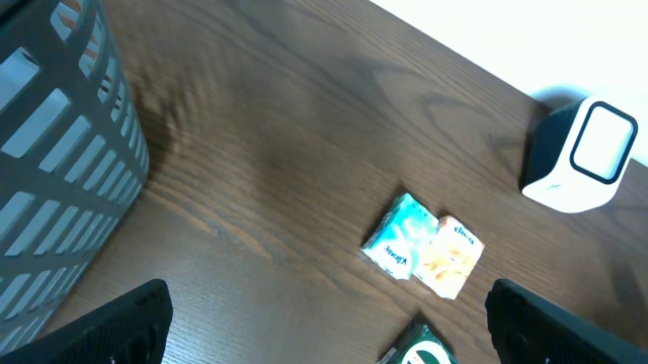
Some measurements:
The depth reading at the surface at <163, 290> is 10 cm.
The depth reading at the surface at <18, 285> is 18 cm.
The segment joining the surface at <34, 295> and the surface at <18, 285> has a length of 3 cm.
